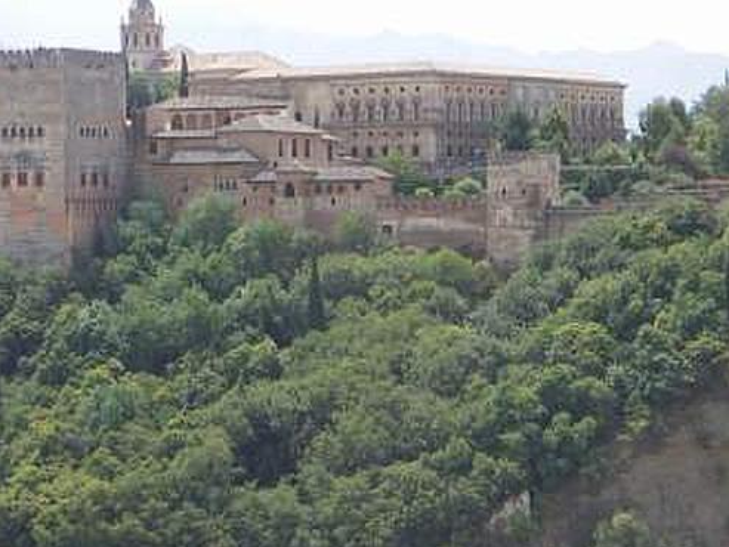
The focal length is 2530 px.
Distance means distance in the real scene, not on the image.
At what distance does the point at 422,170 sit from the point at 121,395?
11326mm

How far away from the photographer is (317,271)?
51999 millimetres

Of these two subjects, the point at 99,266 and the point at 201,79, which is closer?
the point at 99,266

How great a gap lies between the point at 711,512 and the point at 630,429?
2.17 m

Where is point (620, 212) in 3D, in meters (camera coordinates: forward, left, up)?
(52.79, -5.32, 1.28)

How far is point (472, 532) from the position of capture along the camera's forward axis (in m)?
46.7

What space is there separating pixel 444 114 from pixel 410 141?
1.41 m

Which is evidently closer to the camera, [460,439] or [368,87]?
[460,439]

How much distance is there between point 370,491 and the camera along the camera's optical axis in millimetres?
47275

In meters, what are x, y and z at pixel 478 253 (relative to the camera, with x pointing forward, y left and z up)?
(53.61, -2.41, 0.42)

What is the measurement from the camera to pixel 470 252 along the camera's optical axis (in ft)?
176

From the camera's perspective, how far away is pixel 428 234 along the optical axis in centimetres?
5377

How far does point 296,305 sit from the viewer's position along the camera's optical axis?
2063 inches

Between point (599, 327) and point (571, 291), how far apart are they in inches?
57.1

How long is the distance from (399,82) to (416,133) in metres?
1.57

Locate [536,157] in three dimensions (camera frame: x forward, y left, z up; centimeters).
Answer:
(5245, -355, 240)

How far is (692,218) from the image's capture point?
52044 mm

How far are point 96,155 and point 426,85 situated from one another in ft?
35.5

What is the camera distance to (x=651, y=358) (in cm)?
4860

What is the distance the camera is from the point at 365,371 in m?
50.2
